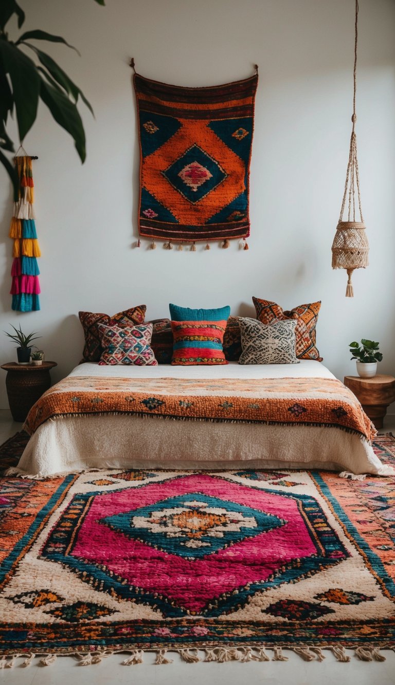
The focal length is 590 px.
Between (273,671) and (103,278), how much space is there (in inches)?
147

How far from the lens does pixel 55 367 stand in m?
4.95

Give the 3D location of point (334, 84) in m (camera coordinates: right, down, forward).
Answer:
(1.10, -2.08, 4.74)

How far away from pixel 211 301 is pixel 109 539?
112 inches

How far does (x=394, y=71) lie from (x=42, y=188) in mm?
2987

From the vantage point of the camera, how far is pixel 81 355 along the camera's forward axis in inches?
195

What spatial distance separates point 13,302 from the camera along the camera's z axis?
4.82 metres

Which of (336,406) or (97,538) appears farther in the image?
(336,406)

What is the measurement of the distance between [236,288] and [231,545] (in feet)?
9.50

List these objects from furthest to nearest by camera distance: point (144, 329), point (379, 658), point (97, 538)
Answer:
point (144, 329) > point (97, 538) > point (379, 658)

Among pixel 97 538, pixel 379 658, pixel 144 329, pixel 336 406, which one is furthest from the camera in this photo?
pixel 144 329

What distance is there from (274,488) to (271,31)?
12.0ft

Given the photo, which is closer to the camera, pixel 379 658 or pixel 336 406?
pixel 379 658

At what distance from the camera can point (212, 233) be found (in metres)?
4.85

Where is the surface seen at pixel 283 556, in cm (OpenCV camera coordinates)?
(32, 80, 219)

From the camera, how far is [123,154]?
15.8 feet

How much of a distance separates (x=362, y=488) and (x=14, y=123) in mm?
3988

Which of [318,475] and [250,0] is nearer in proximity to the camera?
[318,475]

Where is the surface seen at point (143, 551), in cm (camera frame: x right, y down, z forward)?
(-21, 80, 224)

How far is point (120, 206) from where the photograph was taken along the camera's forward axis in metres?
4.85

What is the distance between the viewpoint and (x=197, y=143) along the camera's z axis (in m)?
4.83

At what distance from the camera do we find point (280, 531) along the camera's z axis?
2.44m

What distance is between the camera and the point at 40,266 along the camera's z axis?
15.9ft
